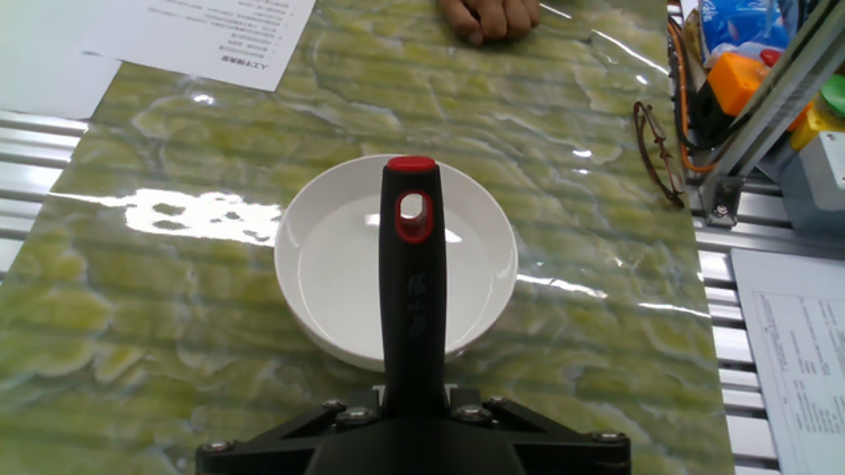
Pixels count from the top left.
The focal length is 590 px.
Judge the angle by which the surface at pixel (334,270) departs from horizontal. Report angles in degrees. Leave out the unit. 26
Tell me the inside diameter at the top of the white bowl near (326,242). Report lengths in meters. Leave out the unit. 0.17
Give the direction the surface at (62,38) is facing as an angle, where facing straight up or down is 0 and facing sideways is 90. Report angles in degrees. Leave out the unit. 1
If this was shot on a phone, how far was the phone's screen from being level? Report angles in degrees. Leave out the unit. 33
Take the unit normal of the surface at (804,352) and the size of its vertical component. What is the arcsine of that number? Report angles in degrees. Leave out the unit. 90
